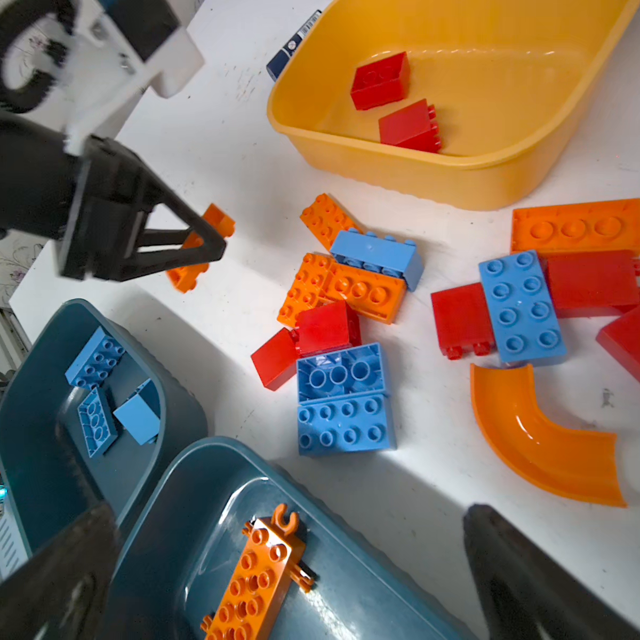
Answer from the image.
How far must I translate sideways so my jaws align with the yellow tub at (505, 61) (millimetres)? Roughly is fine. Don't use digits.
Right: one hundred eighty-five millimetres
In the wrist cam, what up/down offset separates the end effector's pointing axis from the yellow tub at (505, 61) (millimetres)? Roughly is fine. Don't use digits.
Up: one hundred thirty millimetres
